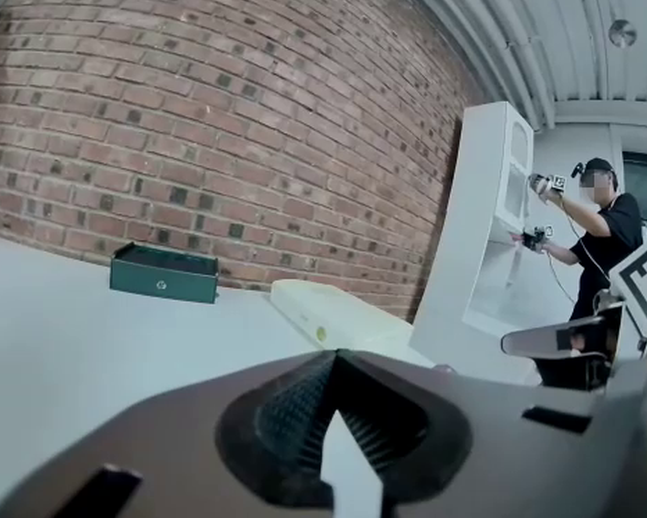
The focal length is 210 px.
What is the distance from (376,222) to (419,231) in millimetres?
316

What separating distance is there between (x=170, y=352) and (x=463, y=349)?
105.2cm

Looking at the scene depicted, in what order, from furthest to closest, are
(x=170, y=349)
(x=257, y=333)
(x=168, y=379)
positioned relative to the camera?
(x=257, y=333) → (x=170, y=349) → (x=168, y=379)

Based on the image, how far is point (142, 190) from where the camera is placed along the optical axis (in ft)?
1.46

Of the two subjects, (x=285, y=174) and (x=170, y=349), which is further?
(x=285, y=174)

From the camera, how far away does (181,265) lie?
1.492 ft

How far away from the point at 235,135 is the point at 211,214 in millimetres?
236

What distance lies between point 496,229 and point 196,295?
1.43m

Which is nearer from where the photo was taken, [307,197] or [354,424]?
[354,424]

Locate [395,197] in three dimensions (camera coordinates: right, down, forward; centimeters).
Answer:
(31.5, -27.0, 87.2)

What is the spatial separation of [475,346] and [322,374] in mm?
999

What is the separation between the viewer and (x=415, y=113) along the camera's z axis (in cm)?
82.2

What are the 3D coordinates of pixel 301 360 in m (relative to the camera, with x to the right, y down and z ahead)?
(-0.011, 0.050, 0.098)

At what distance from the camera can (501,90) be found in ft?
3.82

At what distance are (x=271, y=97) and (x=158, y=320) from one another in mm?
652

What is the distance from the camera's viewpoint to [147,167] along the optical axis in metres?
0.43

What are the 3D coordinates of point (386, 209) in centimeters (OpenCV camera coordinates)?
(27.1, -21.5, 86.3)

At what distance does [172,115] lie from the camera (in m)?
0.43

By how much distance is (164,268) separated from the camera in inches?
15.76

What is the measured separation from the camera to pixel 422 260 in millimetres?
1082

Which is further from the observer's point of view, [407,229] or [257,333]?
[407,229]

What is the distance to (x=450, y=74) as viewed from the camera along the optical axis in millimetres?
892

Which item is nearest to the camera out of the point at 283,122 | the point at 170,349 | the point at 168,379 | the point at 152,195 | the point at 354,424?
the point at 354,424
